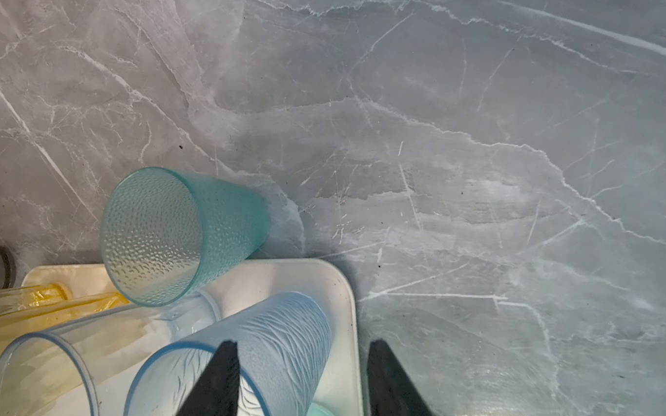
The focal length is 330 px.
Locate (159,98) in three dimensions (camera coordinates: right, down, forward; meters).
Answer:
(-0.183, -0.108, 0.325)

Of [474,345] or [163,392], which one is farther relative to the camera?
[474,345]

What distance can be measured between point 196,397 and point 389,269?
0.22 m

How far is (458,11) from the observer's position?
0.26 meters

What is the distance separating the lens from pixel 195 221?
7.44 inches

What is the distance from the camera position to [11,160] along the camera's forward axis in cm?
37.8

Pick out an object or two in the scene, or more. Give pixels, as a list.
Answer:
- blue glass (257,369)

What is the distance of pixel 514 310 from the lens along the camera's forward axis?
259 mm

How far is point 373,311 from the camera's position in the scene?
282 mm

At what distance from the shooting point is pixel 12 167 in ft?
1.24

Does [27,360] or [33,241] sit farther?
[33,241]

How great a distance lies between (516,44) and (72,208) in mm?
464

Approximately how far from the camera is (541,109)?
24.8 centimetres

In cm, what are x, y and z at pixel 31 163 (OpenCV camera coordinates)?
(-36.7, -5.1, 37.0)

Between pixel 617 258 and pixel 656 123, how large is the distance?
89 mm

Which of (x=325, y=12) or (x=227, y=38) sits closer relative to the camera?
(x=325, y=12)

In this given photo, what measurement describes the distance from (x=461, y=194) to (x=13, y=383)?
32.1 centimetres

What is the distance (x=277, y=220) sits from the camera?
0.30 meters
